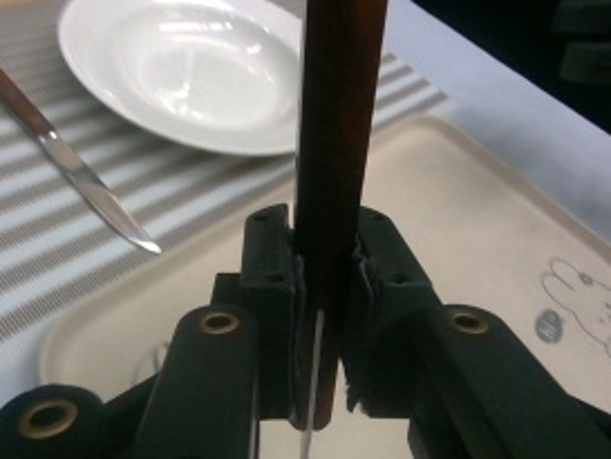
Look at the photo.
[INFO] the spot at column 412, row 124 minus the spot at column 45, row 354 depth (inches): 8.9
[INFO] depth of the spot at column 457, row 321 (inches): 2.9
[INFO] lens-to-spot at column 12, row 66 distance (inches): 12.5
[INFO] nearer the camera, the spot at column 417, row 278 or the spot at column 426, row 19: spot at column 417, row 278
[INFO] the spot at column 41, row 285 camera range (inches): 9.1
[INFO] d(the spot at column 41, row 285, the spot at column 426, row 19) (inches): 21.7
